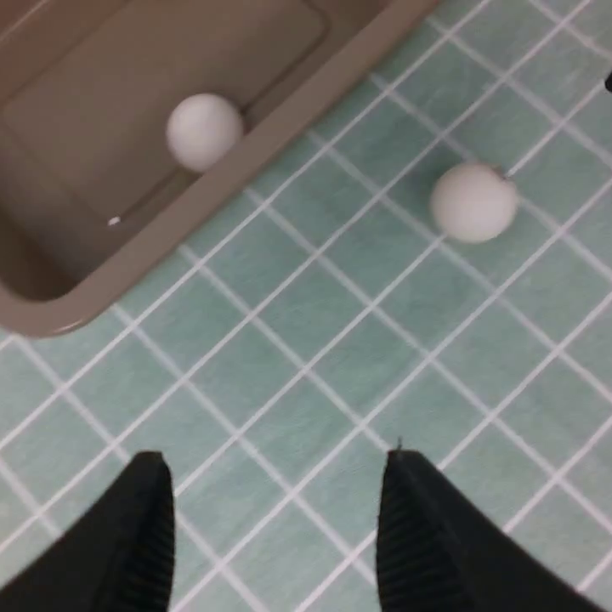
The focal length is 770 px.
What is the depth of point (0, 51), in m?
0.433
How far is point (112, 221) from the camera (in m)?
0.401
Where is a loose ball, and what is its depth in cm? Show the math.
Location: (473, 201)
Edge pixels: (443, 173), (502, 232)
Size in pixels = √((502 - 443)² + (232 - 173)²) = 83 px
True size ≈ 3.9 cm
Distance = focal length × true size / size in pixels = 770 × 3.9 / 83 = 36.2 cm
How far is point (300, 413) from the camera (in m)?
0.372
